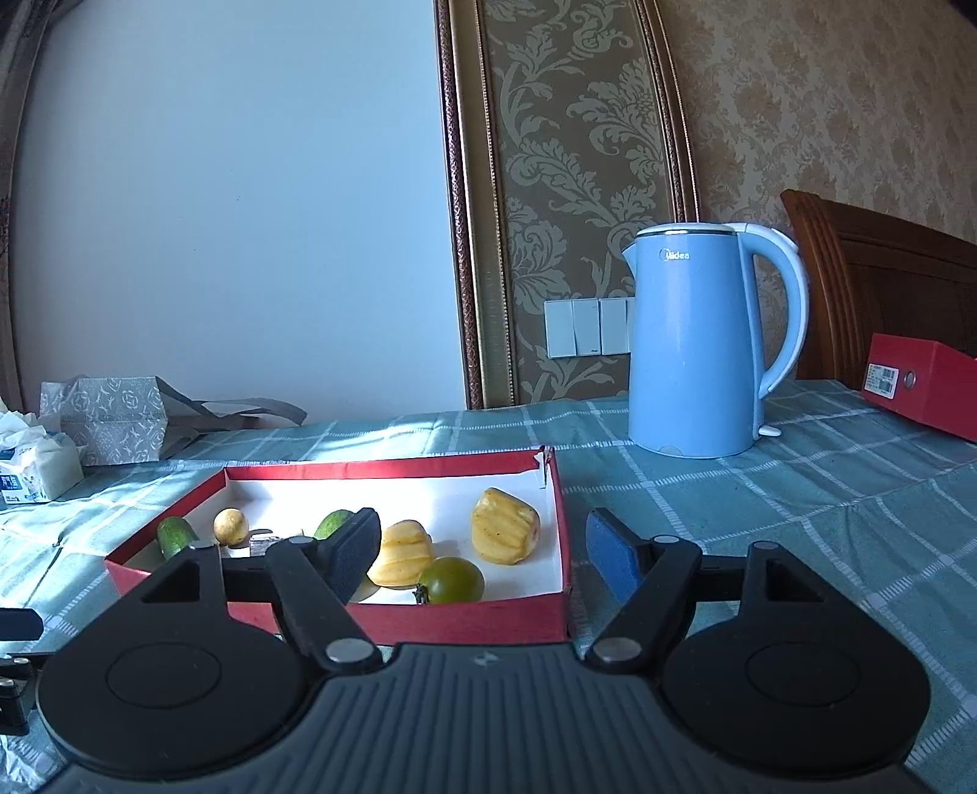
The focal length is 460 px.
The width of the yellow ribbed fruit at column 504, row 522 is 4 centimeters.
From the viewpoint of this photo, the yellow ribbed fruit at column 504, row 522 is 27 centimeters away.
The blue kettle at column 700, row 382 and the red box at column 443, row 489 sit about 26 centimeters from each other.
